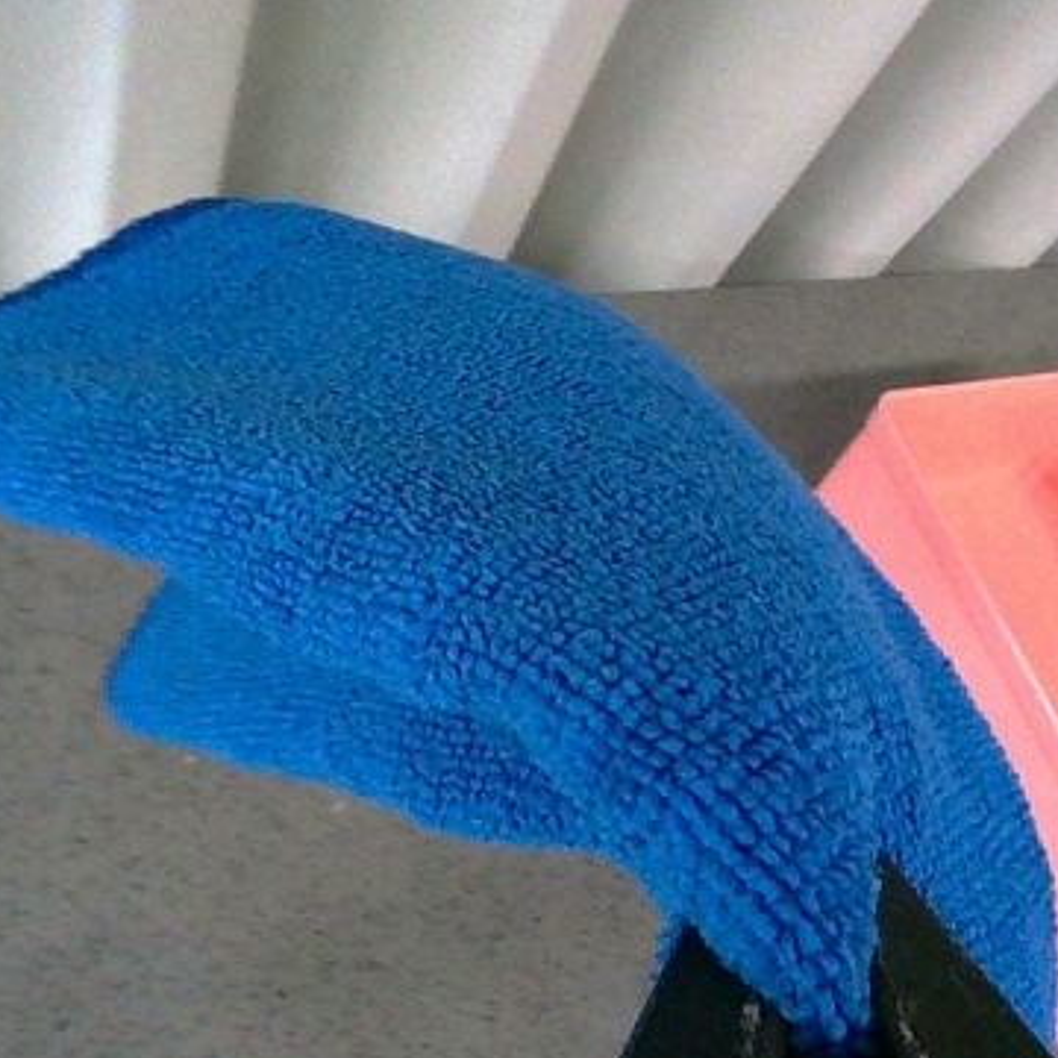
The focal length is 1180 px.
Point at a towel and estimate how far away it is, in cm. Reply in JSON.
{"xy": [504, 577], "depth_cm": 10.2}
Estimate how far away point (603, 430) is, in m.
0.13
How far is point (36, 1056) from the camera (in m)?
0.36
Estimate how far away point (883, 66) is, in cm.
60.1
